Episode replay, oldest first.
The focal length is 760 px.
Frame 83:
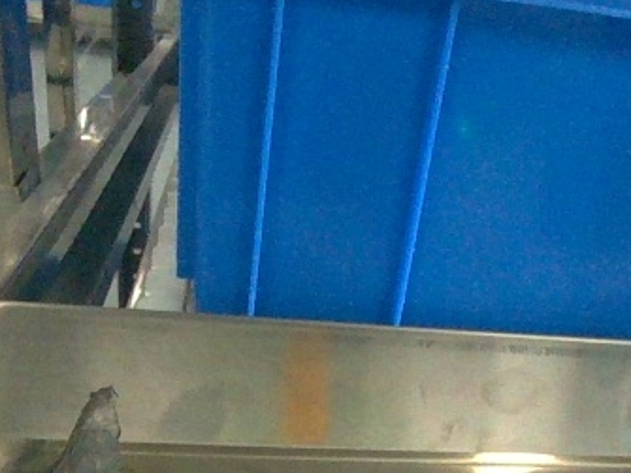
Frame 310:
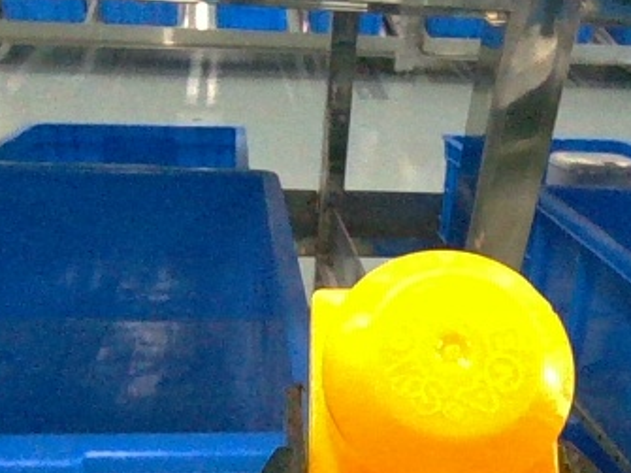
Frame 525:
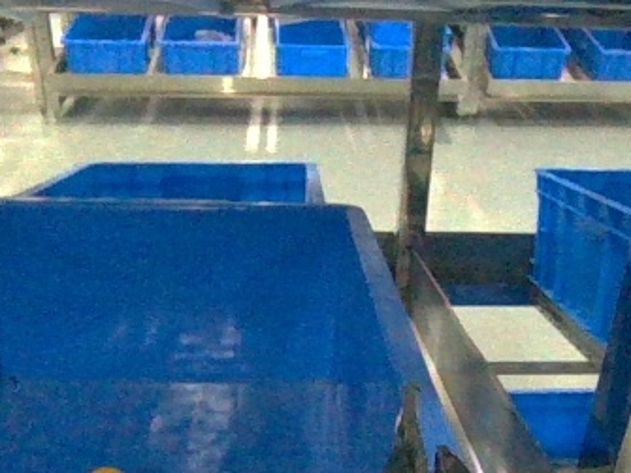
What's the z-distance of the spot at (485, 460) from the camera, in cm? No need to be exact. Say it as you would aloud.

sixty-four centimetres

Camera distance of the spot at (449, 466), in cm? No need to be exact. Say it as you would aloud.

nine centimetres

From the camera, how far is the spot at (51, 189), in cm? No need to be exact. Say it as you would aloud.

ninety-two centimetres

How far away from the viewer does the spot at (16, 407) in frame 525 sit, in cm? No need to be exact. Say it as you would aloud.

sixty-five centimetres

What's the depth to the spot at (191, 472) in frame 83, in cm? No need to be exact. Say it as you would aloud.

thirty-six centimetres

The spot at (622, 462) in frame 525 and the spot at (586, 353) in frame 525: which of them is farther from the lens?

the spot at (586, 353) in frame 525

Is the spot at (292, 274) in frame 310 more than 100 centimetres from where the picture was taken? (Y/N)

N

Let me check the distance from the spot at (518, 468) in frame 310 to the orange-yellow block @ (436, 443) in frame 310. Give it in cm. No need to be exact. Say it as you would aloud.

one centimetre

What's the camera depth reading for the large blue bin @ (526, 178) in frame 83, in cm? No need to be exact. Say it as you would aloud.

thirty-three centimetres

